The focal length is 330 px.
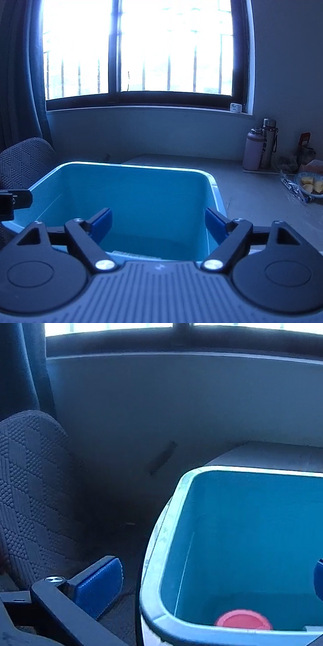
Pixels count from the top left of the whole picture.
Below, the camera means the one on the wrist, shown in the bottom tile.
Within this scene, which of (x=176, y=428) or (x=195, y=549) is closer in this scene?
(x=195, y=549)

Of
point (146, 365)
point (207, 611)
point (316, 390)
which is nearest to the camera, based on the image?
point (207, 611)

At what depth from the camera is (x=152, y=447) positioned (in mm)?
1035

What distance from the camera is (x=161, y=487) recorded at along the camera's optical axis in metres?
1.09

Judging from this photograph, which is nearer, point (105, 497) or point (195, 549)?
point (195, 549)

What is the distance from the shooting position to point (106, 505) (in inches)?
42.05

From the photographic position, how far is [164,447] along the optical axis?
40.29 inches

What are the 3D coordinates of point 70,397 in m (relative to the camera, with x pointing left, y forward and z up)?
(0.304, 1.033, 0.277)

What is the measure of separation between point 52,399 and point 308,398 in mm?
779

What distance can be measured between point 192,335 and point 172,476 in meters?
0.45

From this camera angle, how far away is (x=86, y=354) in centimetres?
104.5

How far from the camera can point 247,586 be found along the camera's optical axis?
1.349 ft

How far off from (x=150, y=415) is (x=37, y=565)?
1.757 ft

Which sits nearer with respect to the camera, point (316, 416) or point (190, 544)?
point (190, 544)

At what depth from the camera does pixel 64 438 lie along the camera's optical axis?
3.041ft

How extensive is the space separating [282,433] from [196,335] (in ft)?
1.33

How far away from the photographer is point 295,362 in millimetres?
802

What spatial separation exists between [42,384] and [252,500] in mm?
838

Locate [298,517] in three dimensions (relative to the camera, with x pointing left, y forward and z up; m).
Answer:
(-0.158, 0.363, -0.039)

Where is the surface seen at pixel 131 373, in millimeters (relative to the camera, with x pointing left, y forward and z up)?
(97, 947, 323)

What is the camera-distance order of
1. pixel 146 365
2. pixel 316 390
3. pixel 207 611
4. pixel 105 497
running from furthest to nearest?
pixel 105 497 → pixel 146 365 → pixel 316 390 → pixel 207 611

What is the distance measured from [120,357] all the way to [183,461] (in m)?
0.37

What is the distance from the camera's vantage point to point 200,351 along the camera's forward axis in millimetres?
913
